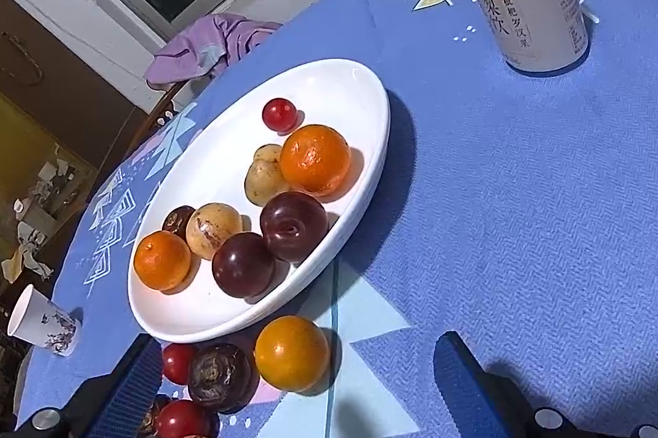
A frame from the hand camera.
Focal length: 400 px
Operator: If we cropped this photo down to only its left half, would the dark brown fruit near x=223, y=376 still be in it?
Robot: yes
Operator: Plotting raw top-origin pixel (x, y) centers on a standard y-up chart, which point sits nearer the chart's bottom, the cherry tomato near x=279, y=114 or the orange near x=293, y=353?
Robot: the cherry tomato
Operator: With view-space z negative in front of the camera, would the dark brown fruit near x=223, y=376 or the cherry tomato near x=279, y=114 have a z of smaller magnitude? Answer the cherry tomato near x=279, y=114 or the dark brown fruit near x=223, y=376.
Robot: the dark brown fruit
Operator: If the image is covered over from the bottom upward, is the dark brown fruit near x=223, y=376 hidden before the cherry tomato near x=279, y=114?
Robot: yes
Operator: If the camera may only move in a straight line, which of the orange near x=293, y=353 or the cherry tomato near x=279, y=114 is the longer trip to bump?
Robot: the cherry tomato
